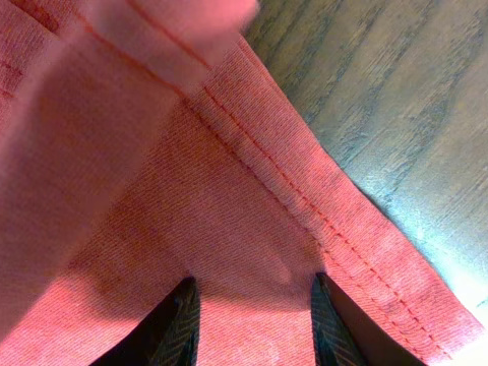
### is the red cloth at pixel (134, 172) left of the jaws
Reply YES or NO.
YES

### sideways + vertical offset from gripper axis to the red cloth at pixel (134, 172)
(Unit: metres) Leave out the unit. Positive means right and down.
-0.030, -0.038

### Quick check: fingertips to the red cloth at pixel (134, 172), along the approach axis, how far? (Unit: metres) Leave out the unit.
0.006

